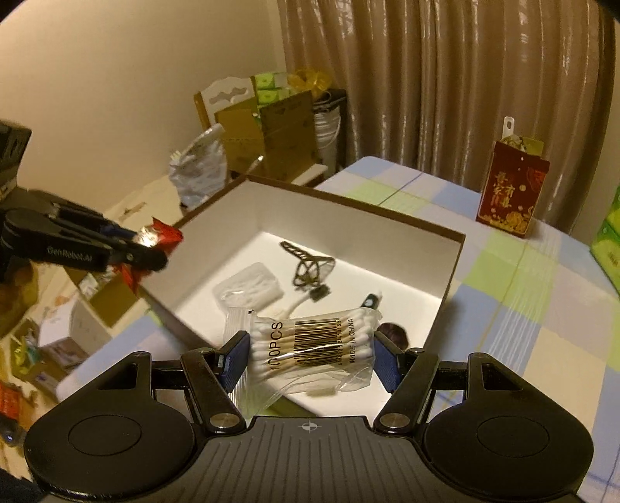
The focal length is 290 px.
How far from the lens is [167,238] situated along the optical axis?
21.2cm

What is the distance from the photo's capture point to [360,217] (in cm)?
35.4

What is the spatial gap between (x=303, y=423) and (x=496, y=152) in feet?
1.585

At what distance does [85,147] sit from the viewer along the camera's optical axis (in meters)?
1.022

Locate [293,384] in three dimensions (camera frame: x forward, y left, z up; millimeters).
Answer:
(123, 6, -53)

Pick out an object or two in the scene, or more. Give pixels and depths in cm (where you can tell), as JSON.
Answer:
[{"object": "red packet", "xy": [161, 236], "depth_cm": 21.0}, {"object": "tablecloth", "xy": [523, 279], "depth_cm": 36.1}, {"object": "cotton swabs", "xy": [312, 344], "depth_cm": 12.7}, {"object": "box", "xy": [452, 267]}, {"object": "clear packet", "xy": [250, 288]}]

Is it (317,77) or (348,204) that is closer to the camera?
(348,204)

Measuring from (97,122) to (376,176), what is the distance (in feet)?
4.433

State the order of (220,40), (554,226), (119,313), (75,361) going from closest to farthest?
1. (75,361)
2. (119,313)
3. (554,226)
4. (220,40)

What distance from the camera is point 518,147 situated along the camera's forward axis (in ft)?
1.149

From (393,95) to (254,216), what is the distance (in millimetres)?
1153

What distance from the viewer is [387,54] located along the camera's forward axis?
1049mm

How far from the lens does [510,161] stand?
35.2 centimetres

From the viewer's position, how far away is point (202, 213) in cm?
38.4

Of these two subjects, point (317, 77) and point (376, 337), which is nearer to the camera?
point (376, 337)

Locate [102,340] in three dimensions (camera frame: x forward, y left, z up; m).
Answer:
(0.622, 0.554, -0.198)

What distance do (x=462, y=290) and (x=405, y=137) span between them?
114.6 centimetres

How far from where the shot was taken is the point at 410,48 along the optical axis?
3.120ft
